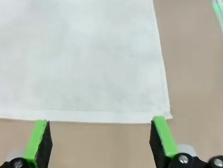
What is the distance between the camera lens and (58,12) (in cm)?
42.8

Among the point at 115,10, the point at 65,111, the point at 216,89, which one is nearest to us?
the point at 65,111

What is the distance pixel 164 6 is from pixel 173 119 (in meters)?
0.246

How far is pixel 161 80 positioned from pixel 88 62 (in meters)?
0.131

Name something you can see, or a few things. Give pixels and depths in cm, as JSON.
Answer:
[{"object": "cream-white towel", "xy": [70, 42], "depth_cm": 40.2}]

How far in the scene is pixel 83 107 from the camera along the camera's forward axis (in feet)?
1.171

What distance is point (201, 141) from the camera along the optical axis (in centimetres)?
35.1

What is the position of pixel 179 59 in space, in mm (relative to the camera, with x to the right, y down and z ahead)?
(128, -44, 410)

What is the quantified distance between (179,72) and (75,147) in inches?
8.72

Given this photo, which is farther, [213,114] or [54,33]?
[54,33]

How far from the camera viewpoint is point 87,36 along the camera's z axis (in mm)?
411

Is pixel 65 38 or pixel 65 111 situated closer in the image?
pixel 65 111

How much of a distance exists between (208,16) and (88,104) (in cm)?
33.0

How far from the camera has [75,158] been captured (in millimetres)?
324

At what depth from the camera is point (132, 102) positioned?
1.206 ft

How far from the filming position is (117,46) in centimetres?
40.8

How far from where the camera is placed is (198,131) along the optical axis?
35.8 centimetres

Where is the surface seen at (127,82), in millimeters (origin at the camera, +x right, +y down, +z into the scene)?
(27, -2, 381)
